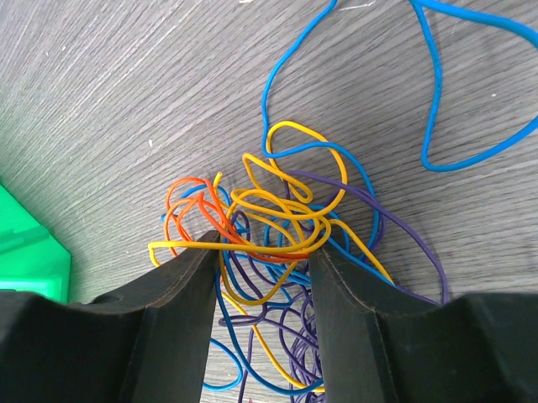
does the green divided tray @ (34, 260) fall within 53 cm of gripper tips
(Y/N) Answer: Y
